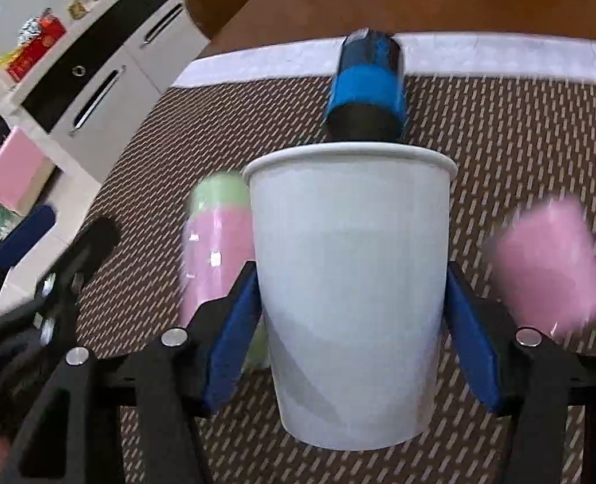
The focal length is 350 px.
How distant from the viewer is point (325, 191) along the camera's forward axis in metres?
0.091

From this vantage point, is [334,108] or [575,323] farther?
[334,108]

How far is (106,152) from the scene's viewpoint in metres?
1.125

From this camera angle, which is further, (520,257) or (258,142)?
(258,142)

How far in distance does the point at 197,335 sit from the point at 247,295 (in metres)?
0.024

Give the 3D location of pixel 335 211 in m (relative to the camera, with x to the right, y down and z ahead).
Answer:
(0.010, -0.008, 0.091)

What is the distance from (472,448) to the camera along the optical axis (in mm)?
171

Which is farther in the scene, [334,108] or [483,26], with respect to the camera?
[483,26]

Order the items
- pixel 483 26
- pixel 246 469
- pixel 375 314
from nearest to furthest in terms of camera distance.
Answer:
pixel 375 314
pixel 246 469
pixel 483 26

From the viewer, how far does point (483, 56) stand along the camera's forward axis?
29.4 cm

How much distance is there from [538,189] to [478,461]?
0.651ft

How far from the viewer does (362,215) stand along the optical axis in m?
0.090

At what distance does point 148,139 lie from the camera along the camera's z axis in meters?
0.478

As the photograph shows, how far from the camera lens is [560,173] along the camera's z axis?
212mm

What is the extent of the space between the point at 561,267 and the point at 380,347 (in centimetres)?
11.9

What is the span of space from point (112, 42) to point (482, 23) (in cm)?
122.2

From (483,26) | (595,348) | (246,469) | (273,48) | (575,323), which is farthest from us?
(273,48)

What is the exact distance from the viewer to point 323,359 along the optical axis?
9.9 cm

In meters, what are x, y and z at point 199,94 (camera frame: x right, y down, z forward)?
(-0.154, -0.211, 0.481)

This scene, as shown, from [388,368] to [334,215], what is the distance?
0.047 m

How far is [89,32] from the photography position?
35.81 inches

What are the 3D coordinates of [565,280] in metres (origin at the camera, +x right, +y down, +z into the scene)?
(0.132, 0.026, 0.140)

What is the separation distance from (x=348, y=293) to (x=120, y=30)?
1377mm
